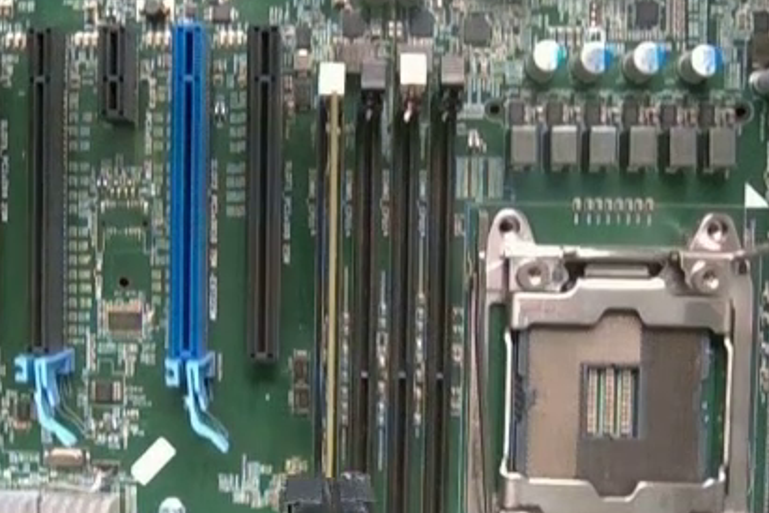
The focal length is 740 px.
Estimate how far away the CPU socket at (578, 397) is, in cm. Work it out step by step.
Real size ≈ 7.6 cm
Opposite edges: (472, 396), (751, 401)
Size in the image = √((751 - 472)² + (401 - 396)²) = 279 px
Distance from the camera = focal length × real size / size in the image = 740 × 7.6 / 279 = 20.2 cm
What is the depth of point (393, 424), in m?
0.204
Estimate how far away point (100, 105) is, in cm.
20.1
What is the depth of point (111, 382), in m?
0.210
